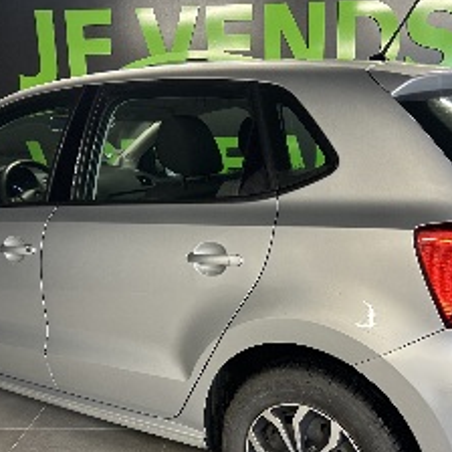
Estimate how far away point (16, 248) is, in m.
2.197
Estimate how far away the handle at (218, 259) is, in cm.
173.4
